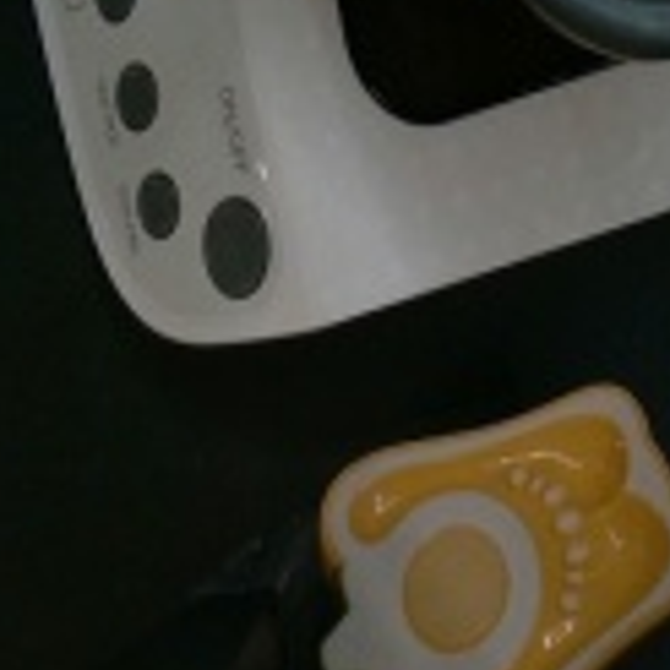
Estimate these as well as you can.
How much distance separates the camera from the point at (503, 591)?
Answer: Depth: 102 mm.
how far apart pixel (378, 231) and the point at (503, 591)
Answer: It comes to 100 mm.
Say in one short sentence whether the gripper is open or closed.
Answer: I can't tell, because the gripper's fingers aren't clearly visible.
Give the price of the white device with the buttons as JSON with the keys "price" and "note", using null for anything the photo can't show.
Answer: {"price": null, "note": "The price can't be told from the photo."}
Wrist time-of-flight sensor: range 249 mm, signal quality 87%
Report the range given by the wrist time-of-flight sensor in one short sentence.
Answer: The sensor's range reading is 249 mm.
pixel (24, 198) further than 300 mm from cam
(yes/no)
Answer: No.
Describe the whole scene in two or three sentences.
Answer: A white device with dark oval buttons and a dark recessed area sits on a dark surface, with part of a rounded grey-blue object at the top right. Below it is a glossy, bread-shaped item with yellow patches and a pale yellow circle ringed in white. The image is dim and somewhat blurry.
